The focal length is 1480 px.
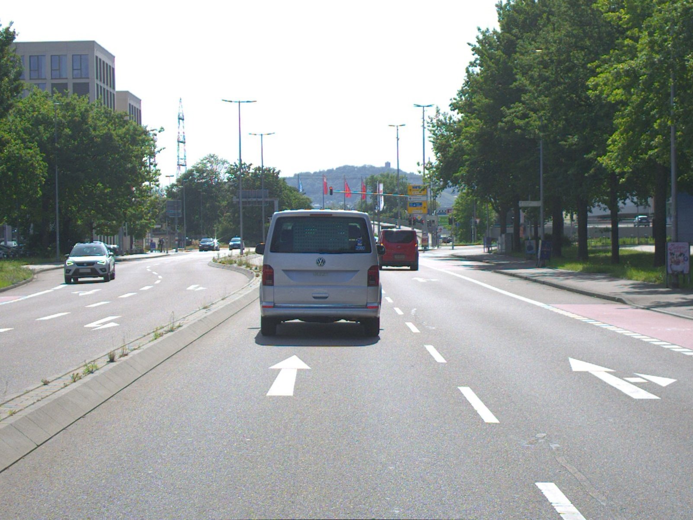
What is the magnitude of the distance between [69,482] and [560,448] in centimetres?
376

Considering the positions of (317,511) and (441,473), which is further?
(441,473)

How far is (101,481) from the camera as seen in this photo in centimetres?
934

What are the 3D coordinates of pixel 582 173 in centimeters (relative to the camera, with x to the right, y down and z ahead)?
(1107, -403, 6955)

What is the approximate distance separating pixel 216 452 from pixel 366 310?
11131 millimetres

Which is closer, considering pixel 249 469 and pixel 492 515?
pixel 492 515

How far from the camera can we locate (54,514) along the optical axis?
8.17 m

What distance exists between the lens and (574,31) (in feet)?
213

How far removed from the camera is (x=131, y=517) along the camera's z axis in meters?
8.20

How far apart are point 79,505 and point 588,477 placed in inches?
131

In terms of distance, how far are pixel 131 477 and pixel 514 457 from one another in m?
2.79

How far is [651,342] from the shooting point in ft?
75.3

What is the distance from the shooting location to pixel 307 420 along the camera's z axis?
12.6 metres

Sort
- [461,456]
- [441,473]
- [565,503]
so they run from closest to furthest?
1. [565,503]
2. [441,473]
3. [461,456]

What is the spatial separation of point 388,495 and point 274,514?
92 cm

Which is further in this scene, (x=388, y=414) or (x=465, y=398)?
(x=465, y=398)

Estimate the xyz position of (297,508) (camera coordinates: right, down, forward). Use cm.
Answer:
(-28, 140, 845)

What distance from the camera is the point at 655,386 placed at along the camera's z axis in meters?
15.9

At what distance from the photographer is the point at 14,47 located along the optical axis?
59.9 meters

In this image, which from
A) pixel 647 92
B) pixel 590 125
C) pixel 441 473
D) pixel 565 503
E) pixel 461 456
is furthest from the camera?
pixel 590 125

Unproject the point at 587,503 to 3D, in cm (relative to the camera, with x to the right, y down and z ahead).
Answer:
(141, 142, 871)

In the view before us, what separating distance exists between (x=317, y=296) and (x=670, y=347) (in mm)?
5219

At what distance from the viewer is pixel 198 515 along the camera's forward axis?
26.7 ft
